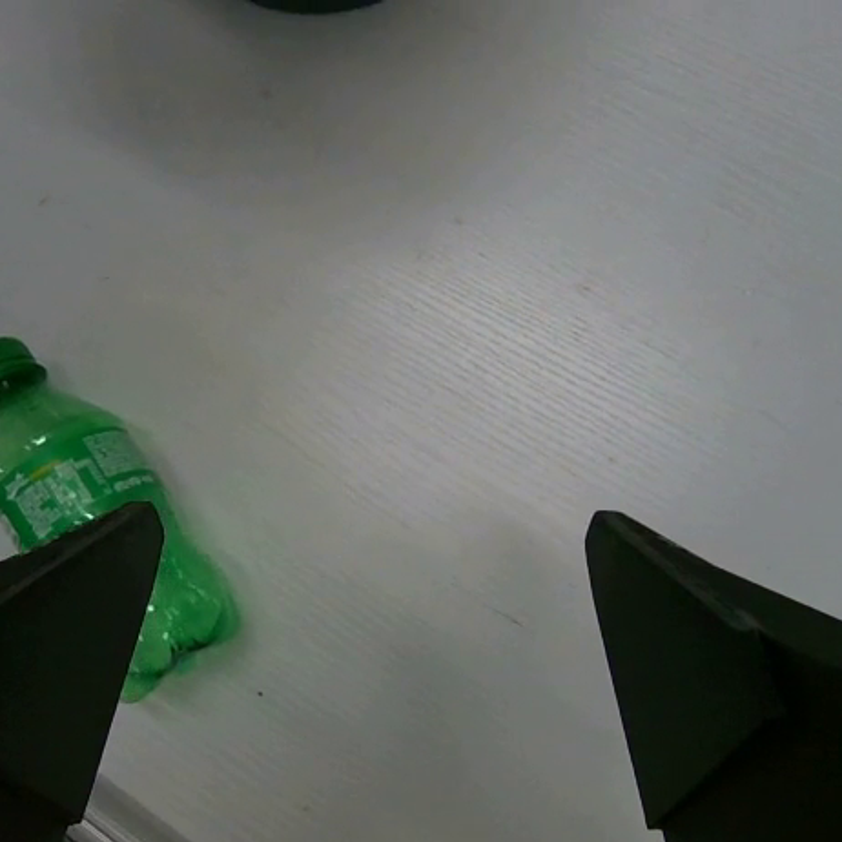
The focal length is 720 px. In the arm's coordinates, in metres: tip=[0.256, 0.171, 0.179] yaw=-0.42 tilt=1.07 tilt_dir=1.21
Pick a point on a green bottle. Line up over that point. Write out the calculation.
Green bottle: pixel (62, 460)
Where the gripper would land: (429, 553)
Offset right in the picture ≈ -0.137 m
Offset up in the picture ≈ 0.034 m
Picture right, in the arm's axes = (cos(yaw), sin(yaw)) = (cos(-0.42), sin(-0.42)) = (0.913, -0.408)
Picture up, in the arm's axes = (-sin(yaw), cos(yaw)) = (0.408, 0.913)
Move = offset right × picture right + offset up × picture up = -0.137 × (0.913, -0.408) + 0.034 × (0.408, 0.913) = (-0.111, 0.087) m
New position = tip + move = (0.256, 0.171) + (-0.111, 0.087) = (0.145, 0.258) m
Length of the move = √((-0.111)² + 0.087²) = 0.141 m
Lined up already (within 0.02 m)? 0.141 ≥ 0.02, so no
